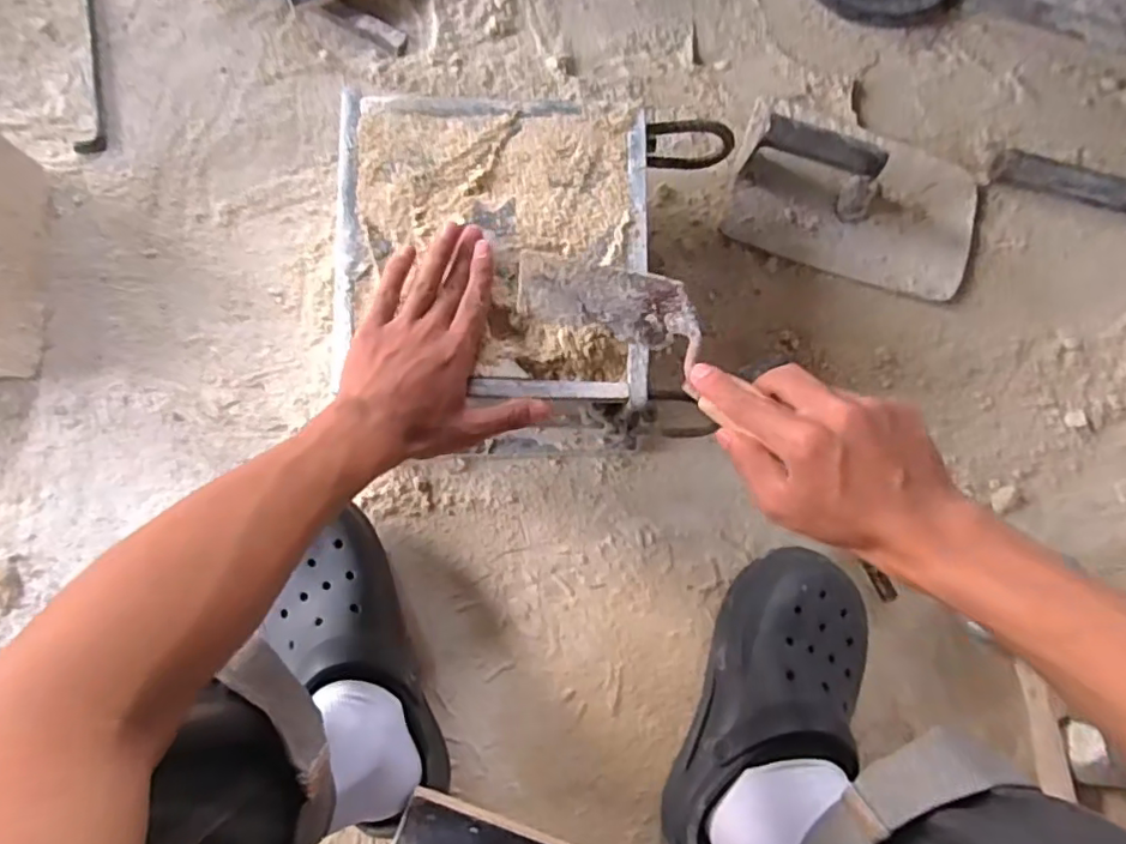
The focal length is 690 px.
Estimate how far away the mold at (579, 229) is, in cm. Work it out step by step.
Endpoints: (337, 146), (733, 146)
Physical size ≈ 32.2 cm
Size in the image = 733 − 337 = 396 px
Distance = focal length × physical size / size in the image = 690 × 32.2 / 396 = 56.1 cm
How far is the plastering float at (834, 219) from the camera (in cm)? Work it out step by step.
Endpoints: (734, 175), (974, 244)
Physical size ≈ 22.1 cm
Size in the image = √((974 − 734)² + (244 − 175)²) = 250 px
Distance = focal length × physical size / size in the image = 690 × 22.1 / 250 = 61.0 cm
